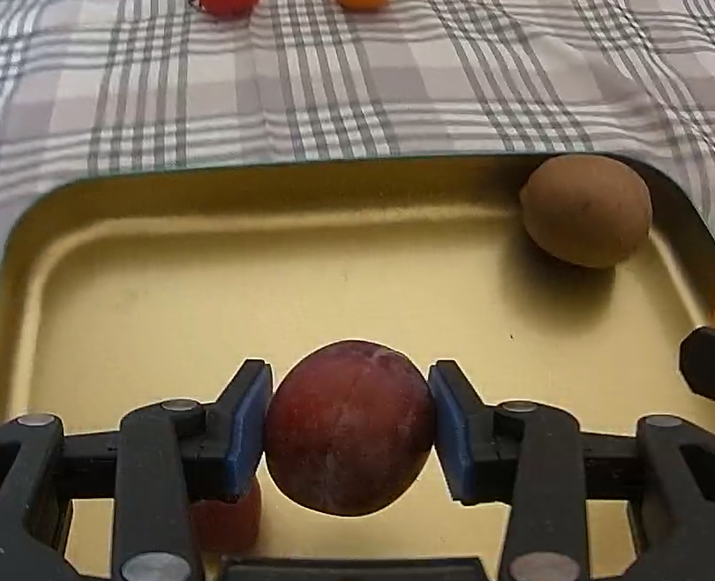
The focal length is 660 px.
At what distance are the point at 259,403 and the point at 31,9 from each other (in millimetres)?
357

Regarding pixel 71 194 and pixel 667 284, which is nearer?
pixel 71 194

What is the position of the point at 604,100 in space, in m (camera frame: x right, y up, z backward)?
(0.137, 0.102, -0.333)

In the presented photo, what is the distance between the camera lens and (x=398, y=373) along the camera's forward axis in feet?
0.447

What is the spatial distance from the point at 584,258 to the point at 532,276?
0.026m

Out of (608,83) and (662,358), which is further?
(608,83)

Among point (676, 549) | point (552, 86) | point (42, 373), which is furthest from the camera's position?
point (552, 86)

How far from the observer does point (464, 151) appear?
29.0cm

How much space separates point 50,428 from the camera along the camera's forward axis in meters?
0.091

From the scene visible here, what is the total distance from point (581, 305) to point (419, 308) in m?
0.074

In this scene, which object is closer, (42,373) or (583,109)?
(42,373)

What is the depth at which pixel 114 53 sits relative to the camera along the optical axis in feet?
1.115

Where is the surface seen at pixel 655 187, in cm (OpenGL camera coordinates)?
(14.7, 4.8, -29.7)

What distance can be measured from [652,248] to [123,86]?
28.6 centimetres

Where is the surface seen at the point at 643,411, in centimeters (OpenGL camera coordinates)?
(12.1, -5.3, -25.9)

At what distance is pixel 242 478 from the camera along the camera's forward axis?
0.104 m

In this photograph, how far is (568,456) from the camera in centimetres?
8.7

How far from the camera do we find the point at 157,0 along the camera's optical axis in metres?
0.366

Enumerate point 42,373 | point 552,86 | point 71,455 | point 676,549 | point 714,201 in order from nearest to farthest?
1. point 676,549
2. point 71,455
3. point 42,373
4. point 714,201
5. point 552,86

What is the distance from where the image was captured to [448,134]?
12.02 inches

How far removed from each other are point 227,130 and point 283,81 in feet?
0.152

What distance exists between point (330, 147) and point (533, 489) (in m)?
0.241

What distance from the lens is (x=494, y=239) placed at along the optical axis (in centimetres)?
30.0
